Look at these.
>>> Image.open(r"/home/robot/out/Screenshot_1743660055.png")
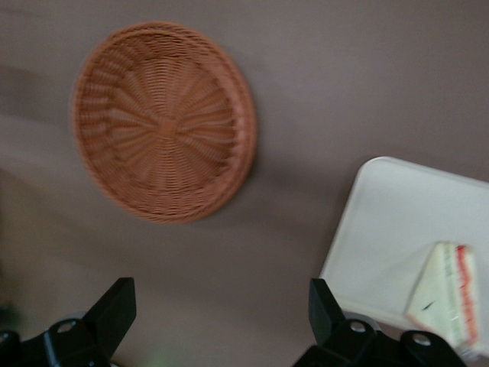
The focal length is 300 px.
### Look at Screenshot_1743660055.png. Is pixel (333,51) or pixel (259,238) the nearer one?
pixel (333,51)

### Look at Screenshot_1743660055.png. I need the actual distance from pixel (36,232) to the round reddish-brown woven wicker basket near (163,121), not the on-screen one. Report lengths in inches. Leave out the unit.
14.5

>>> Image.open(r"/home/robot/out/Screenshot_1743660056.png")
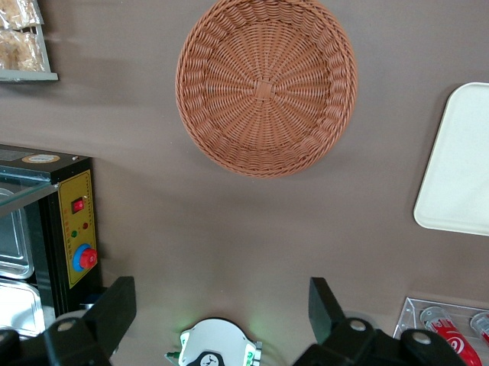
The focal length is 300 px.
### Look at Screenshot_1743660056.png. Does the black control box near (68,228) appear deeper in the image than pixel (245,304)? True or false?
false

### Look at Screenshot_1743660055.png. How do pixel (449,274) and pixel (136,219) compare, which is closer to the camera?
pixel (449,274)

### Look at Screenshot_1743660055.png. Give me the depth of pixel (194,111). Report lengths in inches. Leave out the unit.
18.1

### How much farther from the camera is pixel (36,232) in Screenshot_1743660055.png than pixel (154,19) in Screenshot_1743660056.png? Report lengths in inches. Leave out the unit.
3.4

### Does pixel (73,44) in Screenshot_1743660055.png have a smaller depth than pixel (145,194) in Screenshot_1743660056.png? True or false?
true

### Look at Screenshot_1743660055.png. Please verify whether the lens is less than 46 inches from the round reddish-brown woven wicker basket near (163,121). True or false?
true

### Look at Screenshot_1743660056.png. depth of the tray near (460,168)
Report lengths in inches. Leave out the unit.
20.6

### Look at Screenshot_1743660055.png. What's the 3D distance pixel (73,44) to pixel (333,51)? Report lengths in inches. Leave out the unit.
16.3

